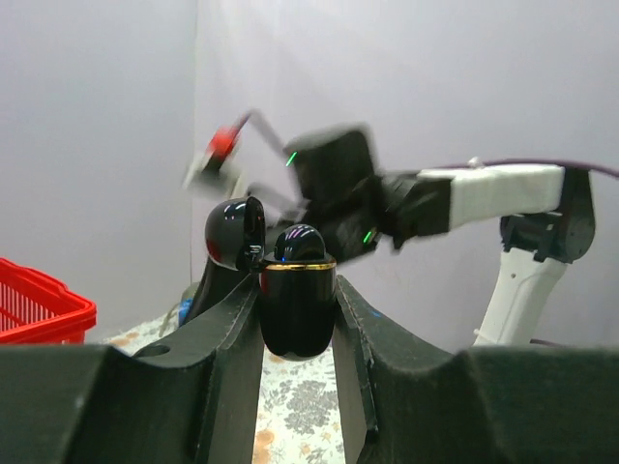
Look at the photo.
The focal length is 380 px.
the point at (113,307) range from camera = 89 centimetres
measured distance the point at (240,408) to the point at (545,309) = 81 centimetres
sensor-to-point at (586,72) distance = 64 centimetres
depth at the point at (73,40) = 72 centimetres
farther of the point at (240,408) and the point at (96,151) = the point at (96,151)
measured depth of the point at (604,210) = 66 centimetres
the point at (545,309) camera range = 72 centimetres
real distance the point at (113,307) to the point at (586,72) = 107 centimetres
